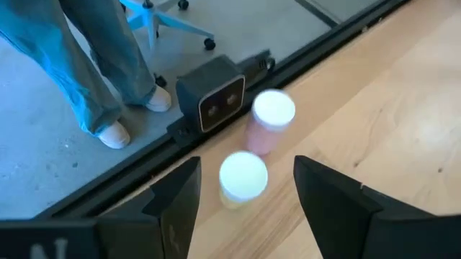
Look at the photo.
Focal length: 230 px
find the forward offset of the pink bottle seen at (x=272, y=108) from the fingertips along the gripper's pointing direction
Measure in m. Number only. 0.046
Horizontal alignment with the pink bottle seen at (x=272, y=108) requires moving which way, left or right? right
